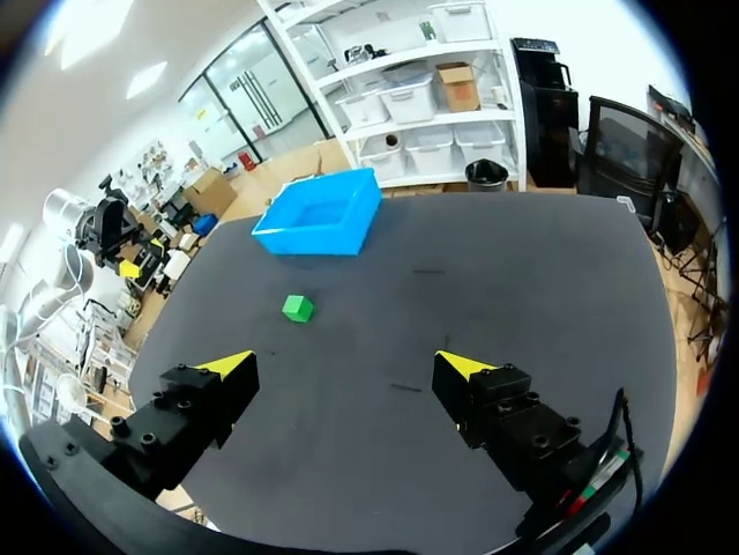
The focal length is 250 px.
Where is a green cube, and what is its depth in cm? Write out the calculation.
Location: (298, 309)
Edges: (285, 302), (312, 315)
Apparent size = sqrt((312 - 285)**2 + (315 - 302)**2) = 30 px
Physical size ~ 4.5 cm
Depth = focal length * physical size / apparent size = 250 * 4.5 / 30 = 37.5 cm
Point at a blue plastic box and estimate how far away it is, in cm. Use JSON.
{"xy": [321, 214], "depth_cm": 52.8}
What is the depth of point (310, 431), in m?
0.245
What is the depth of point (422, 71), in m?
1.065
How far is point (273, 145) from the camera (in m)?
3.647
